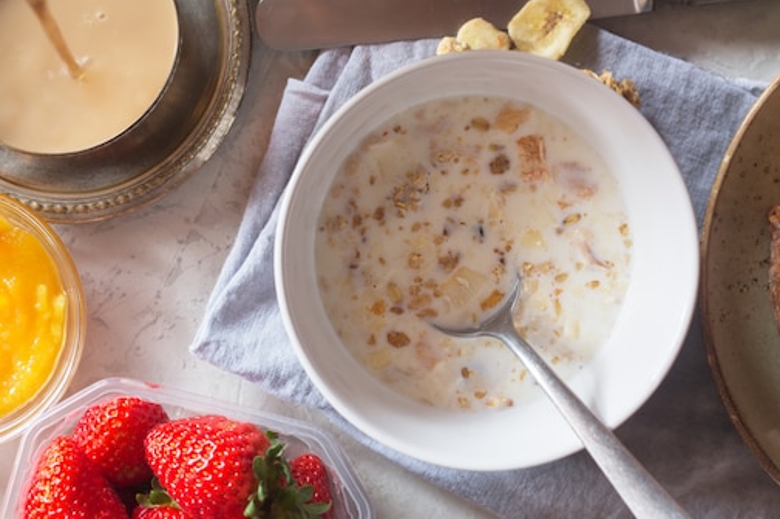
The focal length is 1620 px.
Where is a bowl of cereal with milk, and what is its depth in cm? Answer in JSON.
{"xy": [467, 243], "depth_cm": 57.5}
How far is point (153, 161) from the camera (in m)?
0.60
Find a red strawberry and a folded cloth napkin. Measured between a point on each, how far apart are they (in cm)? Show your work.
Red strawberry: pixel (119, 437), depth ≈ 58.2 cm
Folded cloth napkin: pixel (572, 481), depth ≈ 59.4 cm
Difference in the image plane ≈ 16.5 cm
Depth difference = 59.4 − 58.2 = 1.2 cm
Distance = √(difference in the image plane² + depth difference²) = √(16.5² + 1.2²) = 16.5 cm
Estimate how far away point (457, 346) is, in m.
0.58
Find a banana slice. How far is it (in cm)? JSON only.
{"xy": [549, 22], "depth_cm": 59.3}
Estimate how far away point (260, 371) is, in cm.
60.0
